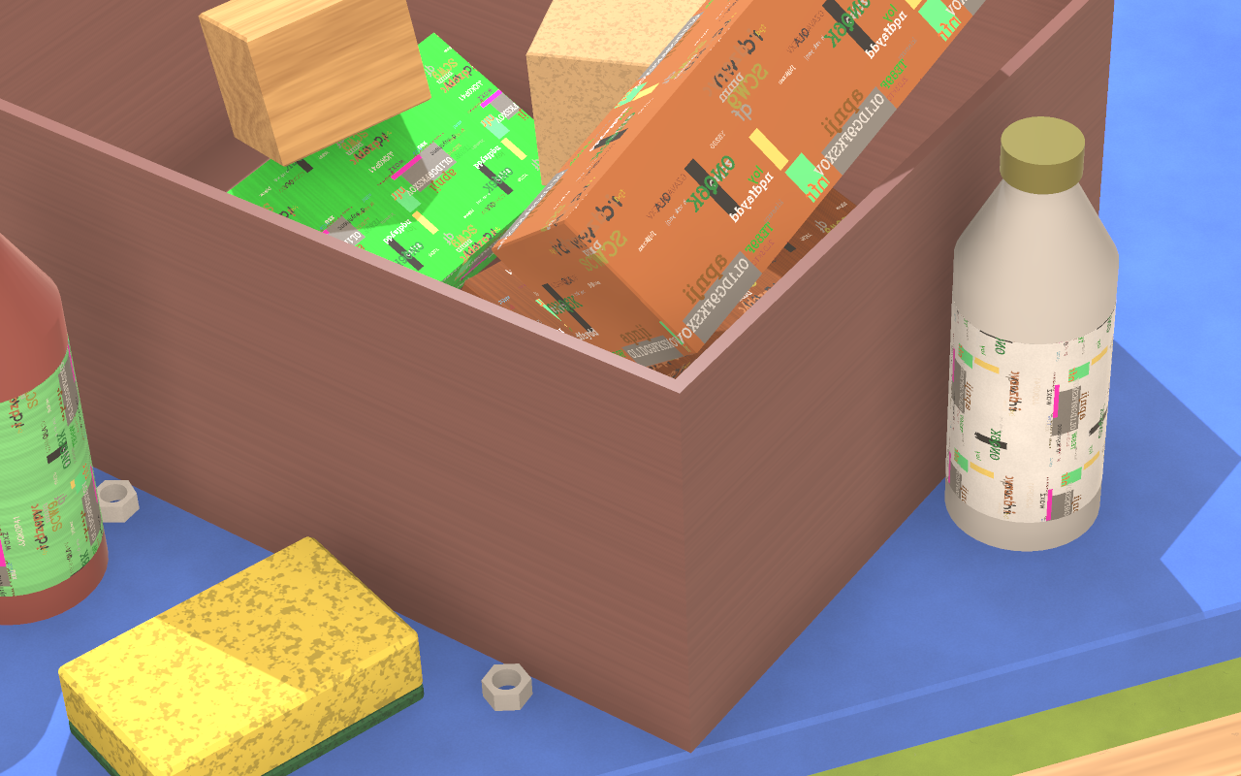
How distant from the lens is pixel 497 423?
3.700 ft

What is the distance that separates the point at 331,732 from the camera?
46.07 inches

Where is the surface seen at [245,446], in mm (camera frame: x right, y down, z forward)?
(-143, 22, 1230)

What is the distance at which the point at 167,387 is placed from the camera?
48.78 inches

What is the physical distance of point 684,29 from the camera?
118.5 centimetres

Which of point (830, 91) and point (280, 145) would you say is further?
point (280, 145)

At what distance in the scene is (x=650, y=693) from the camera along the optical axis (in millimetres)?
1163

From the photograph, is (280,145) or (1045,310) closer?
(1045,310)

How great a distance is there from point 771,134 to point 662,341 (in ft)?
0.273

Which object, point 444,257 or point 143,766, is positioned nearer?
point 143,766

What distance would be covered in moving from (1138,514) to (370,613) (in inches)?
12.03

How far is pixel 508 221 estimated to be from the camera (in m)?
1.365

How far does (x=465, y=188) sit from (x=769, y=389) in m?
0.289

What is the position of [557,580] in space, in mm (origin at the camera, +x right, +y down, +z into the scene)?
(-22, 69, 1158)

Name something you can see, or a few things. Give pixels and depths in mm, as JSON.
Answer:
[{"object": "bottle", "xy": [1031, 348], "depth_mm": 1181}, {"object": "sponge", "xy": [246, 674], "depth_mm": 1161}]

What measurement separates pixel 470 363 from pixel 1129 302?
36.2 cm

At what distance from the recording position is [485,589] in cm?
118.8

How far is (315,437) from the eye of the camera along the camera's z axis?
119.9cm
